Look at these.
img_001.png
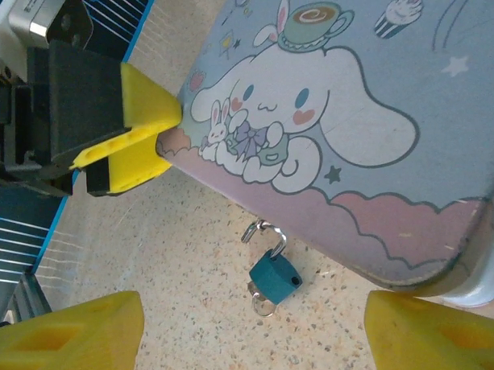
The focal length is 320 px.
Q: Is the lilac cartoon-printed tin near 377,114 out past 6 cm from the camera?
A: Yes.
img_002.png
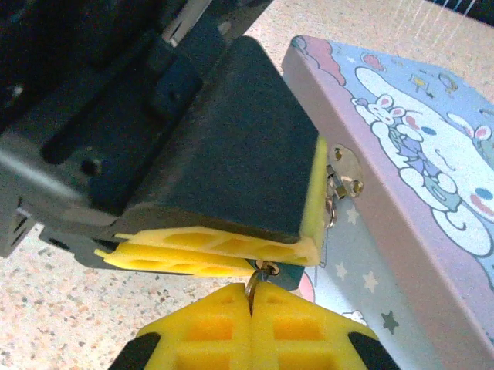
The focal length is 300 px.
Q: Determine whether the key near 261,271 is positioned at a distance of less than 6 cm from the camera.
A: No.
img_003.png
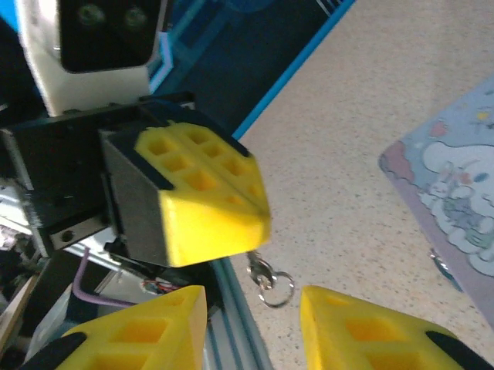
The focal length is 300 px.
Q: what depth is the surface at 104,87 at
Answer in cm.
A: 13.9
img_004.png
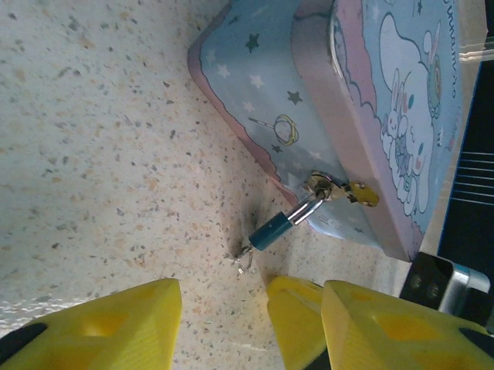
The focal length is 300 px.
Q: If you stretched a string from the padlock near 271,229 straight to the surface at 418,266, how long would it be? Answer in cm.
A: 10.7
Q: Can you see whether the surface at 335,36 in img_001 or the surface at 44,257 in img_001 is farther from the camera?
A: surface at 44,257 in img_001
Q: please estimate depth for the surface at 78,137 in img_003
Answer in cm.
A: 12.4
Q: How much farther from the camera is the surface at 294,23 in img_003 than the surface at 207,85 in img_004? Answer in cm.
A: 56.9
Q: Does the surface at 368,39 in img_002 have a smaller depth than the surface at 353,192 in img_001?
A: No.
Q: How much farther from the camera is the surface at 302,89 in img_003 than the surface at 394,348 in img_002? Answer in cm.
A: 49.5
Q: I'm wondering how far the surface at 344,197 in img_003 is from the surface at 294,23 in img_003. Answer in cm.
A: 52.8
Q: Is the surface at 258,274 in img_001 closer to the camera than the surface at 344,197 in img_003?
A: Yes.
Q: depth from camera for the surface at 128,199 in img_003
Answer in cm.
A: 11.9
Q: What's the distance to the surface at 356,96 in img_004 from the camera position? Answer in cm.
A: 10.2
